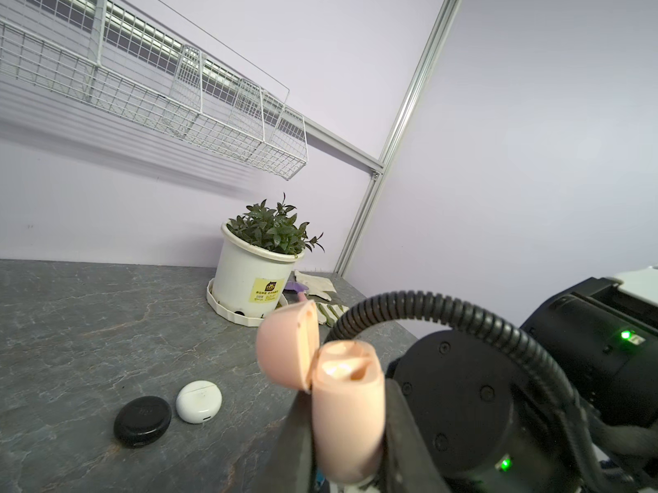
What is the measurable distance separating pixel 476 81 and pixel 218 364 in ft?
3.138

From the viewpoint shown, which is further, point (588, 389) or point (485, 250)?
point (485, 250)

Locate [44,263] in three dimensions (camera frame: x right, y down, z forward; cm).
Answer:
(-46.1, 2.6, 47.0)

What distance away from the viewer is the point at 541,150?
2.226ft

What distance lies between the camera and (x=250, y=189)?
73.0cm

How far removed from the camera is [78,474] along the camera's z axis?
0.251 m

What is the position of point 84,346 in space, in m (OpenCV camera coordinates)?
(-0.307, 0.118, 0.362)

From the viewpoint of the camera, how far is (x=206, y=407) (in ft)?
1.087

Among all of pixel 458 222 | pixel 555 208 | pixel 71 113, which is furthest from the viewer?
pixel 458 222

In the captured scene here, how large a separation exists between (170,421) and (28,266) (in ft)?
1.162

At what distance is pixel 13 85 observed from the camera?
0.424m

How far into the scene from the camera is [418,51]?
0.884 m

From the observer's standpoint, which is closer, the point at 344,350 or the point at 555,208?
the point at 344,350

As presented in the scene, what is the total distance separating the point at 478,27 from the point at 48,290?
3.877 feet

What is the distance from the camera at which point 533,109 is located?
70.0 centimetres

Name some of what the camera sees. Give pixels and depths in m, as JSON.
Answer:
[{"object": "pale pink charging case", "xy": [347, 411], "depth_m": 0.068}]

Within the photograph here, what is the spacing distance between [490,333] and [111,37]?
0.641 meters

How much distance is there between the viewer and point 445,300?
8.3 cm
